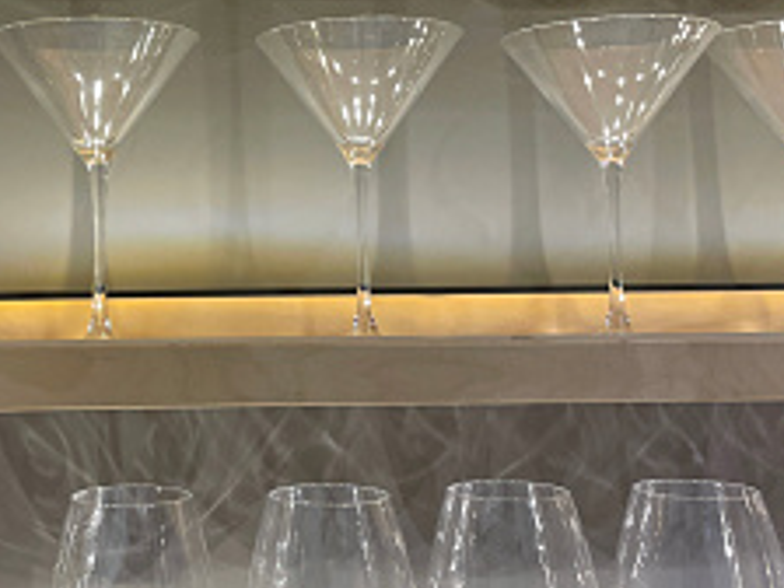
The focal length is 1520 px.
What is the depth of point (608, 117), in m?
1.033
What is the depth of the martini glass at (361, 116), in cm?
103.0
